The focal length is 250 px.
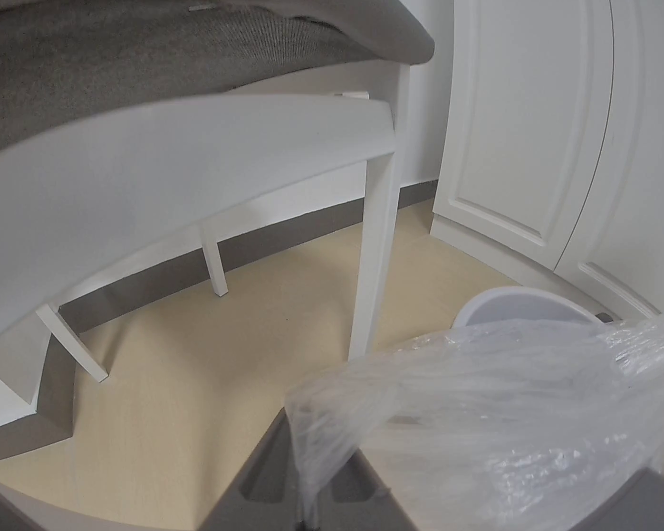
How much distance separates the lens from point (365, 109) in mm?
139

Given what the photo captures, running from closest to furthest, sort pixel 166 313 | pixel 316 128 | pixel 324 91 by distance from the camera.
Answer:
pixel 316 128, pixel 324 91, pixel 166 313

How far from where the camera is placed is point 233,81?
7.55 inches

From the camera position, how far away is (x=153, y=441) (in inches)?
10.28

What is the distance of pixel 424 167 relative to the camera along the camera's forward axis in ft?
3.25

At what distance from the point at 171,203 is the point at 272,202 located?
609mm

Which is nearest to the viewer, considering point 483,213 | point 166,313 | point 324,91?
point 324,91

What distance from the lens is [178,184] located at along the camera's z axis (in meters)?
0.06

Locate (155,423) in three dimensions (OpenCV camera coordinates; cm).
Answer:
(-27.8, 25.3, 28.5)

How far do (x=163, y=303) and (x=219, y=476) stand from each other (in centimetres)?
42.4

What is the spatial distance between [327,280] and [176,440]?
462 mm

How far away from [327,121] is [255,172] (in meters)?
0.05

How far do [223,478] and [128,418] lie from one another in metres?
0.20

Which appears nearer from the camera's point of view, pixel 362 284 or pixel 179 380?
pixel 362 284

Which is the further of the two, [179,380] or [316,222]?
[316,222]

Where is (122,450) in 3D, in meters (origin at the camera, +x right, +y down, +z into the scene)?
(-0.319, 0.287, 0.235)

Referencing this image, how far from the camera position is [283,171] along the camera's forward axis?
0.10 meters

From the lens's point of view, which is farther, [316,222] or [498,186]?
[316,222]

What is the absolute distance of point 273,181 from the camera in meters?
0.09

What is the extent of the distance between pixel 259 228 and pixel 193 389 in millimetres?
427

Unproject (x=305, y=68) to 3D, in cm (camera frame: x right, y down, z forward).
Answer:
(-1.9, -17.1, 17.9)

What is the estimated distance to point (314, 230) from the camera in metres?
0.77

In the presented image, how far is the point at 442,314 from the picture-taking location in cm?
52.3
